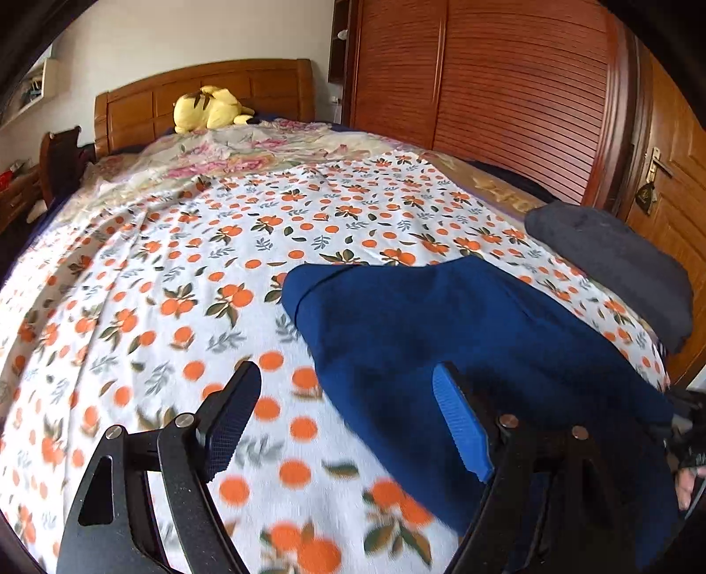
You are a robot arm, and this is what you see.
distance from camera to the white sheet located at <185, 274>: 11.4in
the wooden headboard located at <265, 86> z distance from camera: 51.7in
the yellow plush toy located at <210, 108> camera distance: 41.9in
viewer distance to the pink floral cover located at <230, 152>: 32.2in
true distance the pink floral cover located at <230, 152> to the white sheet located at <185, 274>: 29.8in
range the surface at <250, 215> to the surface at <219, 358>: 11.5in
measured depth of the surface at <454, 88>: 29.4in
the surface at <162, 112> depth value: 41.5in
